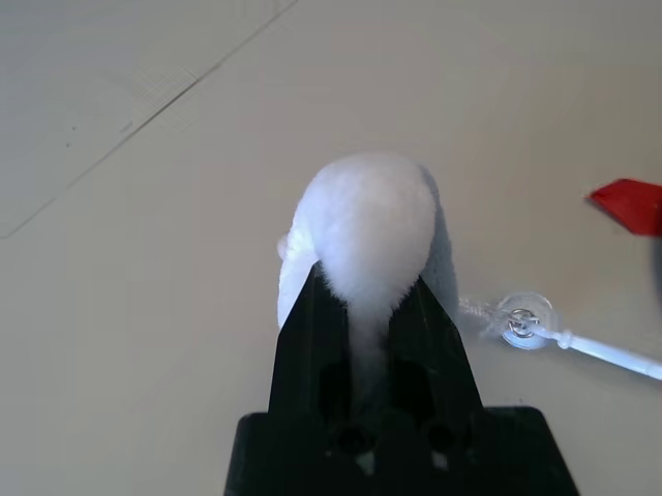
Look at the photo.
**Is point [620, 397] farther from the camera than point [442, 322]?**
Yes.

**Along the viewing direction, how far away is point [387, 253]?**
11.2 cm.

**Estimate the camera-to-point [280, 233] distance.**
24.7 cm.

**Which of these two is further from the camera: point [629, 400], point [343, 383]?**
Point [629, 400].

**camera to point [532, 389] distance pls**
16.6 cm.

